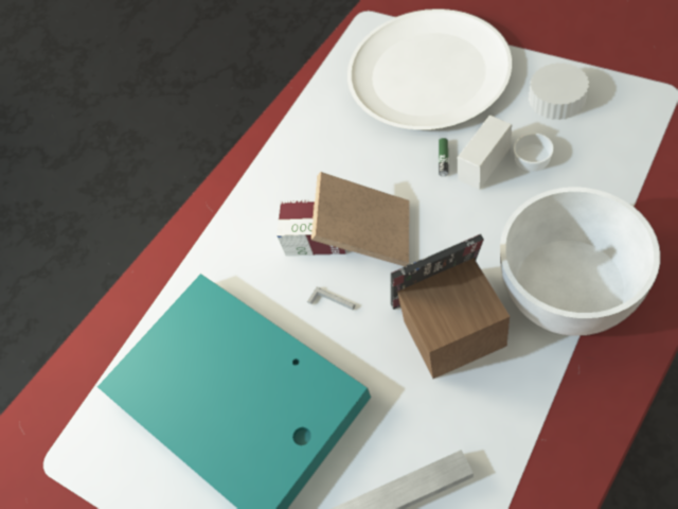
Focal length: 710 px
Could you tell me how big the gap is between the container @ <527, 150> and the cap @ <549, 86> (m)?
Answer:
0.035
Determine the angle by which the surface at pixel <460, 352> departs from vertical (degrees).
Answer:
0
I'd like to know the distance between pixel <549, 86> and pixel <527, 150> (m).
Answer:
0.074
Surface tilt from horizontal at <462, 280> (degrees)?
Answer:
0
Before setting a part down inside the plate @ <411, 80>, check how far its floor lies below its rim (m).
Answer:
0.010
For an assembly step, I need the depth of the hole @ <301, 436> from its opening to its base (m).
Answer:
0.007
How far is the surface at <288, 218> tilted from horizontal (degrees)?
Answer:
0
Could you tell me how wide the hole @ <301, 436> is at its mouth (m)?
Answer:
0.016
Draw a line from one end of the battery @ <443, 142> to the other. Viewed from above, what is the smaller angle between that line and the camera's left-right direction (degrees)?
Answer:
86
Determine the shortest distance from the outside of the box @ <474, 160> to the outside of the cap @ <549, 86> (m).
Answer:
0.053
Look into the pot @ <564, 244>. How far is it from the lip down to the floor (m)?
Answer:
0.062
